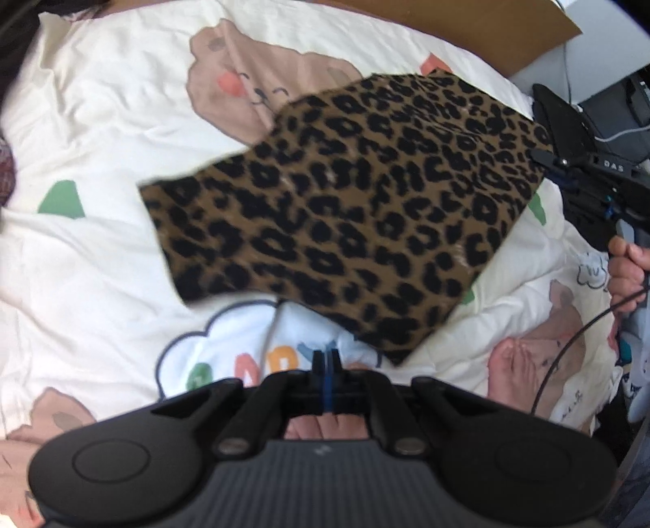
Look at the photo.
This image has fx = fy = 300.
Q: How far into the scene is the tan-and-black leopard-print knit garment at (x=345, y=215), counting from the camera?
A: 0.189 meters.
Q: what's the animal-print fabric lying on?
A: a white sheet with cartoon prints
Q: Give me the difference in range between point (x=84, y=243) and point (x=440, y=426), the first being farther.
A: 0.078 meters.
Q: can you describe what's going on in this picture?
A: a brown and black leopard-print piece of clothing is spread out on a white sheet with cartoon bears on it. a black gripper is at the bottom of the view, and a hand and another black device show at the right edge. there's some brown cardboard along the top and bare feet near the bottom.
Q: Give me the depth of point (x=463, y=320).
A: 0.205 meters.
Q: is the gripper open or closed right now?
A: it looks closed, with its blue-edged tips together.
